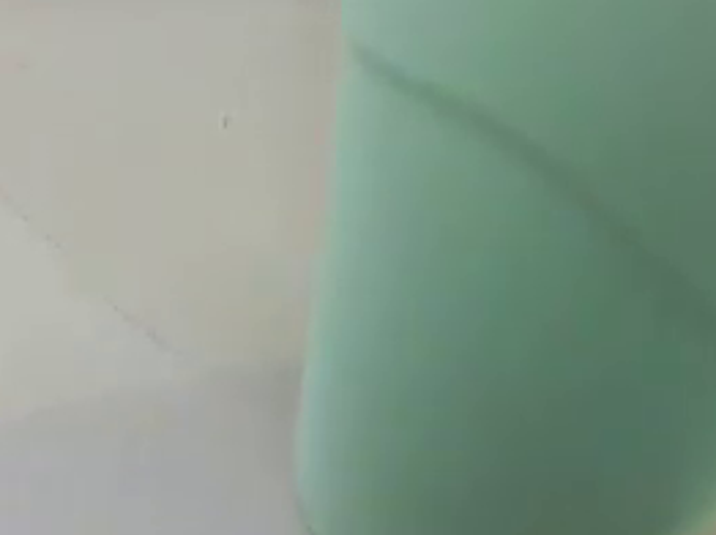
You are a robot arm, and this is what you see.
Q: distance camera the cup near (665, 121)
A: 64 millimeters.
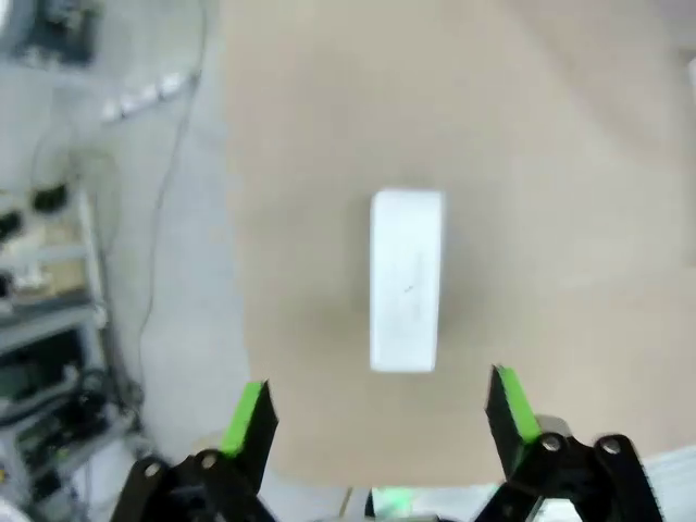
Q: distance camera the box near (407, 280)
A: 274 millimeters.
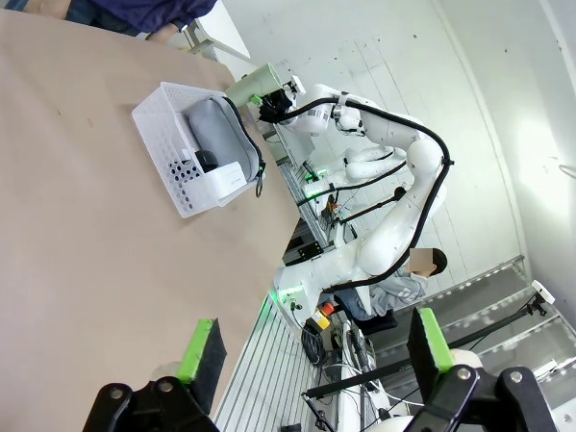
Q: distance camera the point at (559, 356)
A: 2017 millimeters.
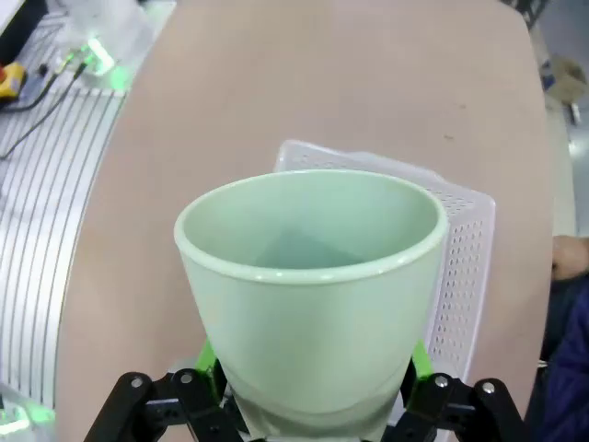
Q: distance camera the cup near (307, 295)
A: 65 millimeters.
